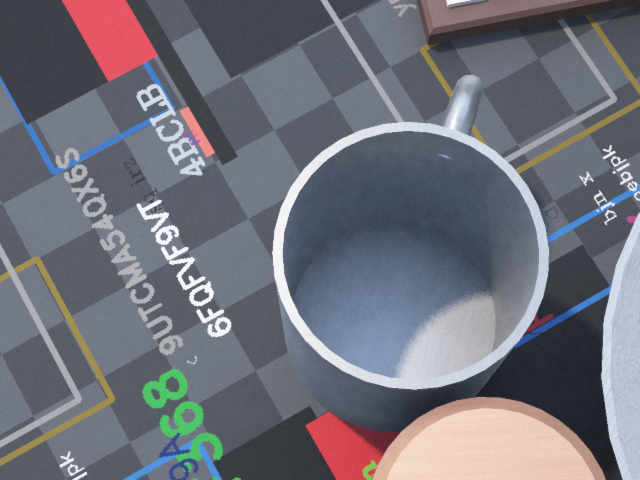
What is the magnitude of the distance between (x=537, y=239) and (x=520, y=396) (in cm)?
11.5

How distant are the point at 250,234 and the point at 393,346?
0.239 ft

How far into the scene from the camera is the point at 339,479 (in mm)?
489

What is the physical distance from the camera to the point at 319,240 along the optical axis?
490 millimetres

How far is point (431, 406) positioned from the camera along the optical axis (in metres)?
0.43

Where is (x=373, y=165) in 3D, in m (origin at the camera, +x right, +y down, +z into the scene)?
(0.018, -0.025, 0.437)

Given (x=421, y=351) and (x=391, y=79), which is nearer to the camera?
(x=421, y=351)

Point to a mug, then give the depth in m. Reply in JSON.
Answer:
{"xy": [407, 267], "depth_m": 0.506}

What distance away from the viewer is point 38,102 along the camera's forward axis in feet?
1.74

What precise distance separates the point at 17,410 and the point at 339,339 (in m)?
0.13

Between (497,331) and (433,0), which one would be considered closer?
(497,331)

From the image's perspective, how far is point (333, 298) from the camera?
0.50 metres

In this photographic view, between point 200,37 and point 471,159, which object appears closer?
point 471,159

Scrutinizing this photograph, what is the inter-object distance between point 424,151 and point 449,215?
0.199 ft

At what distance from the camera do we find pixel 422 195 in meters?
0.47

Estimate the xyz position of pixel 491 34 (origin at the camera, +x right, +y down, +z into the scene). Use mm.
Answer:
(71, -86, 536)

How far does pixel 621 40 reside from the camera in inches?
21.07

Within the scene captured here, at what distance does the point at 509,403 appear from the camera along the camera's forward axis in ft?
1.27
